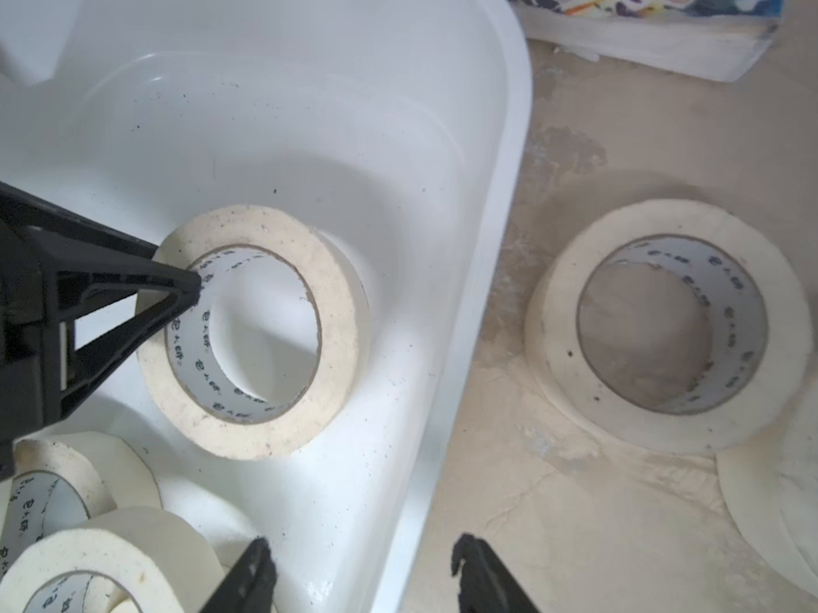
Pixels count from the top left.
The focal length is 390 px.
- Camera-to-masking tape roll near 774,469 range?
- ~172 millimeters
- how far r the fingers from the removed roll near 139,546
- ~141 millimeters
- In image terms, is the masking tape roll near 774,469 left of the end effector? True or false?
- false
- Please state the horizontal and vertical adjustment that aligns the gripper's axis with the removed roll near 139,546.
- left 106 millimeters / down 72 millimeters
